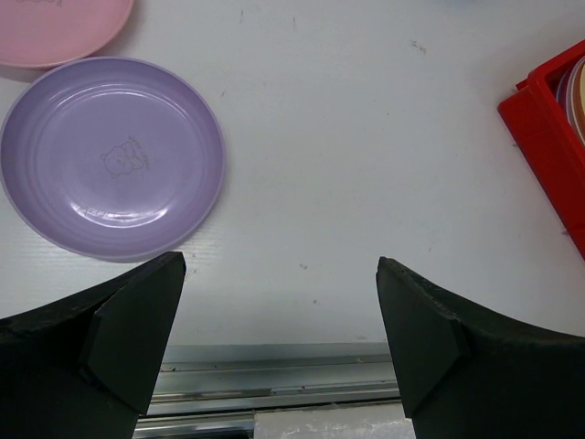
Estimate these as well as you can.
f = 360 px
* **sensor-to-point [102, 40] distance:** 13.9 in
* **point [513, 298] depth:** 18.2 in
* **direct distance point [102, 40]–point [513, 298]:** 22.1 in
